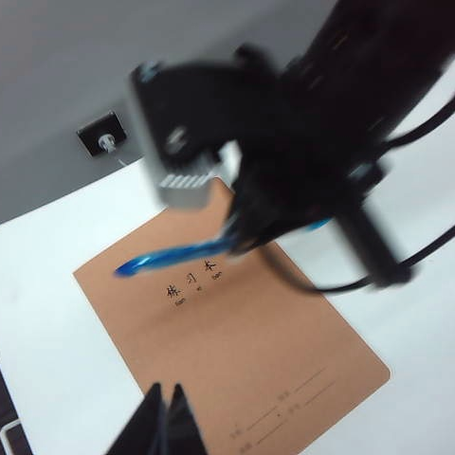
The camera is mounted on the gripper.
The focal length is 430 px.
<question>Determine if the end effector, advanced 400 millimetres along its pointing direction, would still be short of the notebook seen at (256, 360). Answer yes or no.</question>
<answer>no</answer>
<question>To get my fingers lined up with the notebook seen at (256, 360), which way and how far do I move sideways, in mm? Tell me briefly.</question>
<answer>Approximately 50 millimetres to the right.</answer>
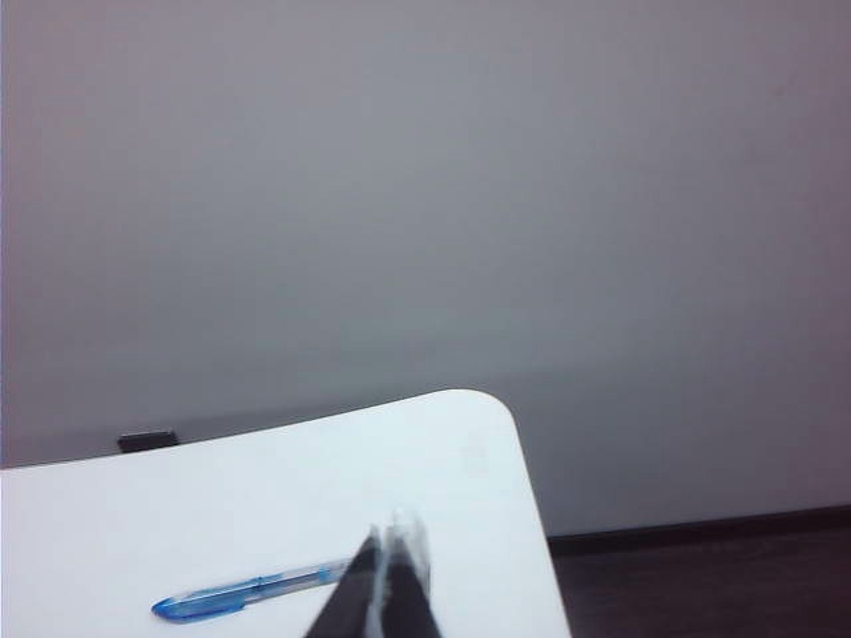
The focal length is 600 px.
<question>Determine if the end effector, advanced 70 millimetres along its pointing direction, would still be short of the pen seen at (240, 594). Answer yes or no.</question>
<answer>yes</answer>
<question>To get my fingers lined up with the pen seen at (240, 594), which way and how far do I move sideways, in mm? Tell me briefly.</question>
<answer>Approximately 115 millimetres to the left.</answer>
